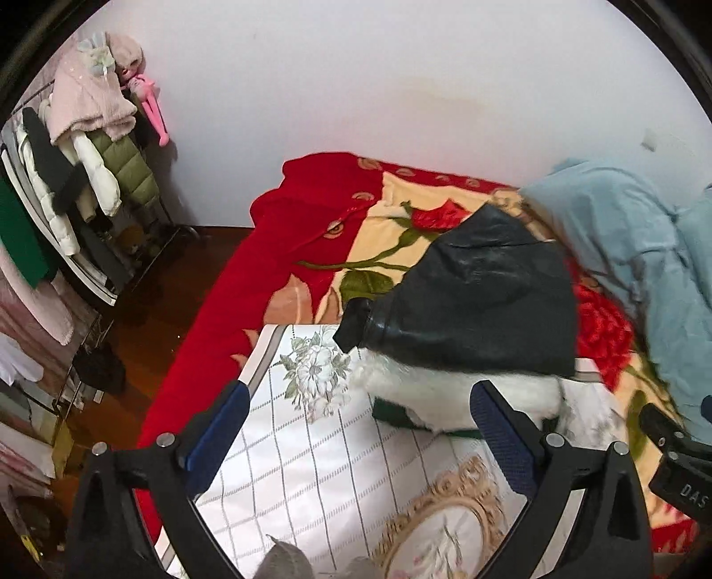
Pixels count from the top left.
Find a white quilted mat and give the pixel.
(321, 467)
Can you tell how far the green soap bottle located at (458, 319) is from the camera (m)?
not in view
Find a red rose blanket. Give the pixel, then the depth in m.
(311, 232), 0.634m
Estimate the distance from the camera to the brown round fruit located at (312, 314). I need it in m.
not in this picture
